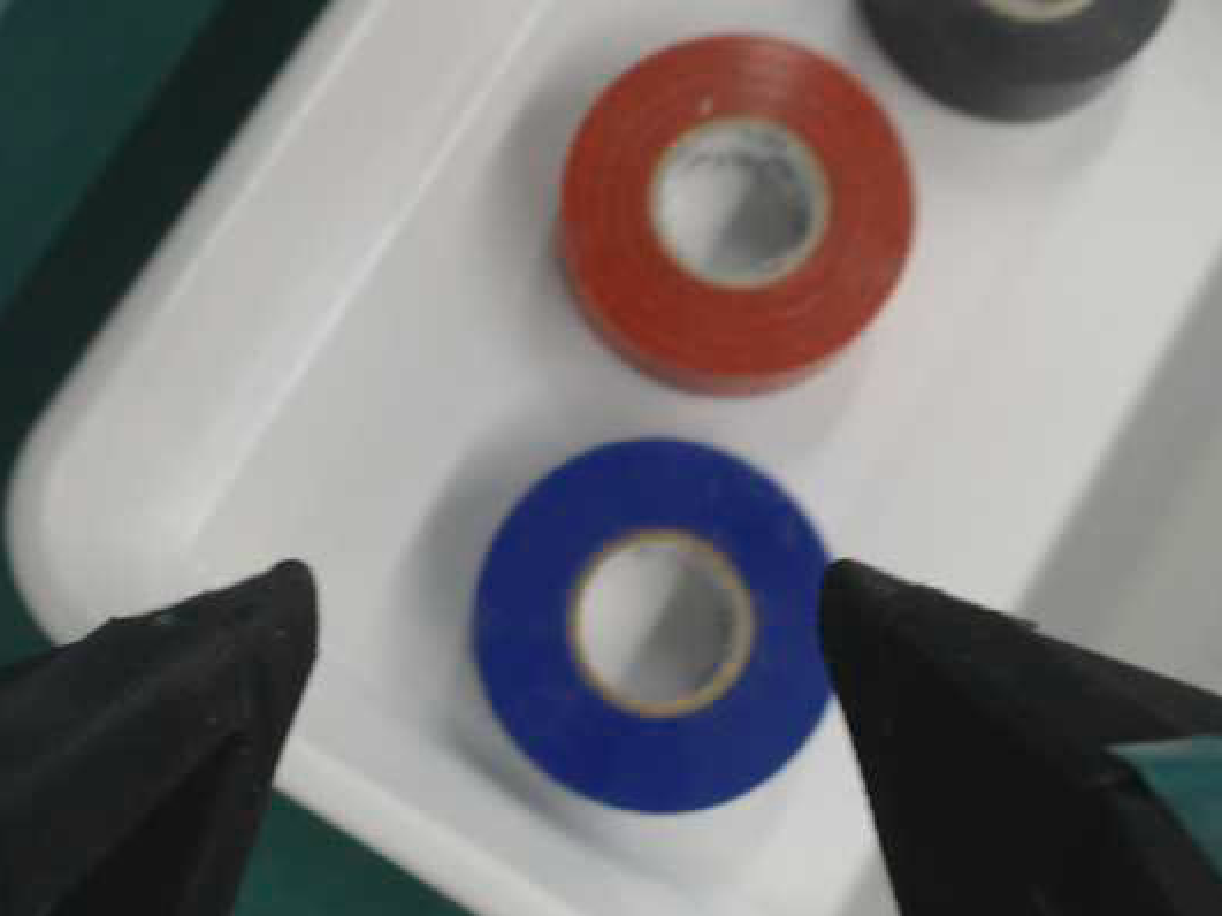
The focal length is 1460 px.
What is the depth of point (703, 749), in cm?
28.8
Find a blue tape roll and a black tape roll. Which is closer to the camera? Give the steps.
Blue tape roll: pixel (624, 758), depth ~ 28.7 cm
Black tape roll: pixel (1004, 58), depth ~ 31.7 cm
Depths: 28.7 < 31.7
Answer: blue tape roll
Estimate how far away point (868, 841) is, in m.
0.310
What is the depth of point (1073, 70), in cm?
31.7
